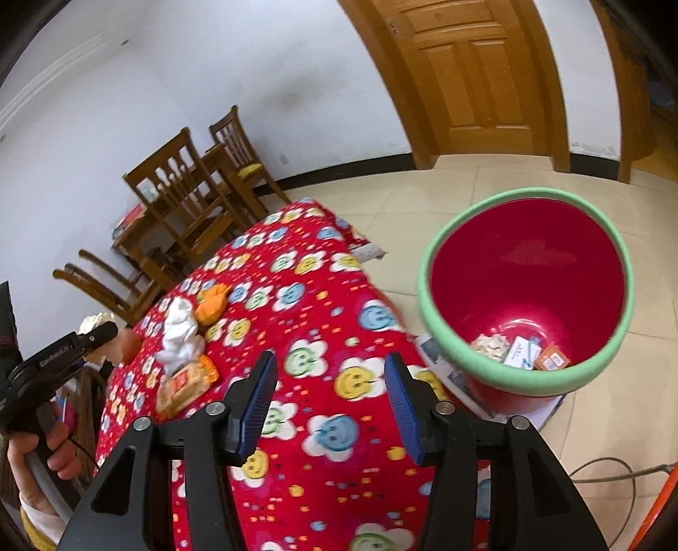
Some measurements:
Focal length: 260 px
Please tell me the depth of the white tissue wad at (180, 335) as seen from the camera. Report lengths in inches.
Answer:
10.7 inches or so.
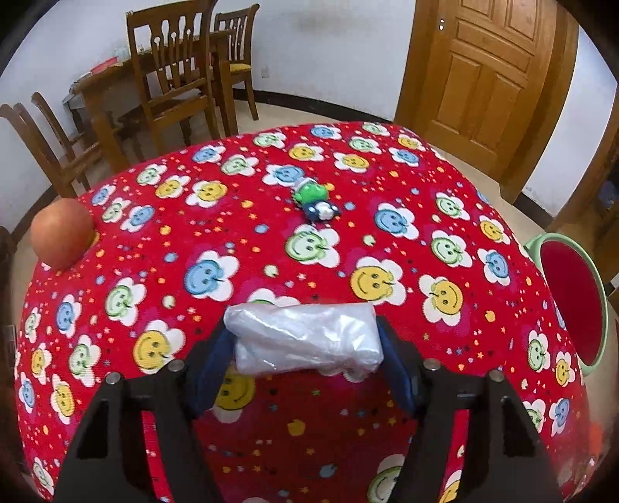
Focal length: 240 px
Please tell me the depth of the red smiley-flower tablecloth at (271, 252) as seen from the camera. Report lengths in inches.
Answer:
6.3 inches or so.
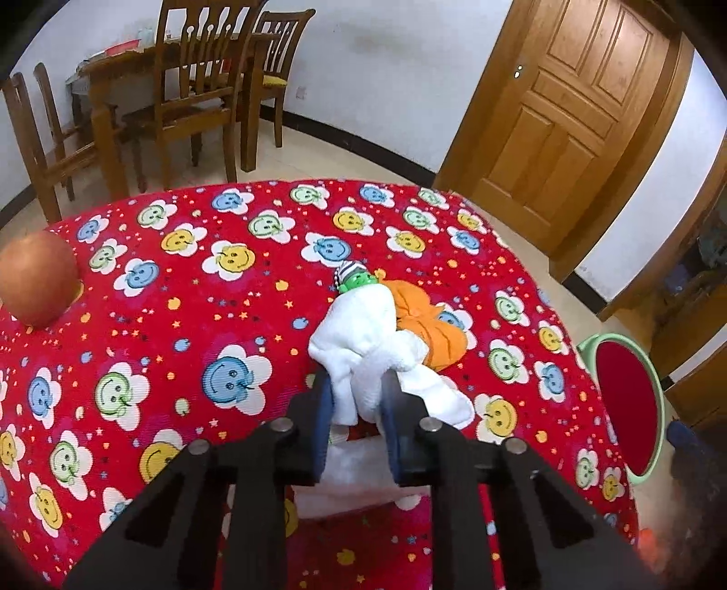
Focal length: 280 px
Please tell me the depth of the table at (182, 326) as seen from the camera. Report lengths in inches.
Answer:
5.6 inches or so.
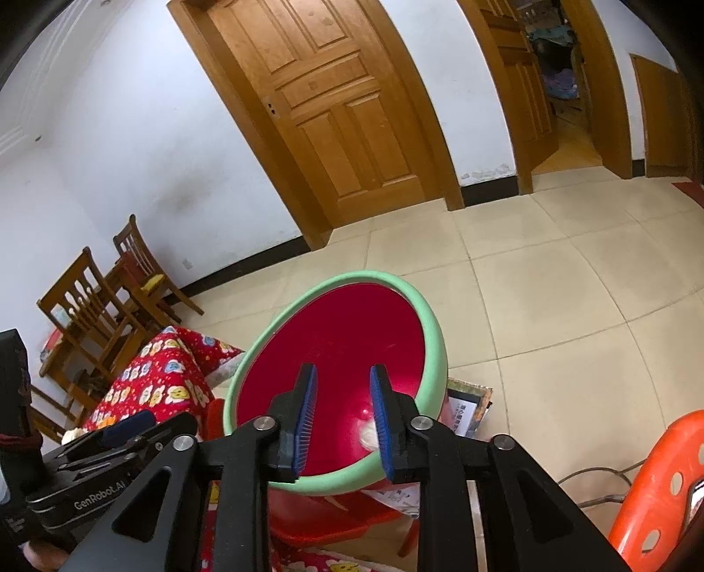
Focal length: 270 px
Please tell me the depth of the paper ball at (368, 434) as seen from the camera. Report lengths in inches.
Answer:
15.6 inches or so.
